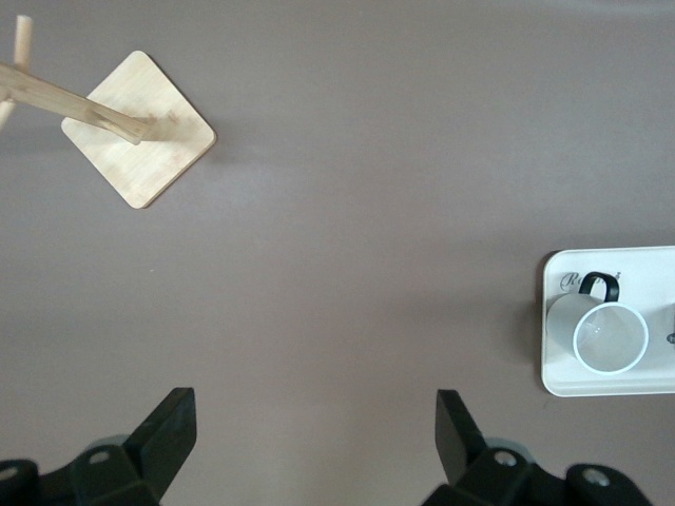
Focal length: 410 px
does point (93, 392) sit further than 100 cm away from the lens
no
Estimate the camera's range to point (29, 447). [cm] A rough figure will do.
Point (29, 447) sits about 63 cm away.
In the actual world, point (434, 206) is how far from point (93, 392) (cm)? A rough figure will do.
Roughly 59 cm in a straight line.
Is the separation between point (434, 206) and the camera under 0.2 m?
no
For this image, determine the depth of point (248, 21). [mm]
Around 557 mm.
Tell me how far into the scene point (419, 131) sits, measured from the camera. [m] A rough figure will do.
The depth is 0.57 m.
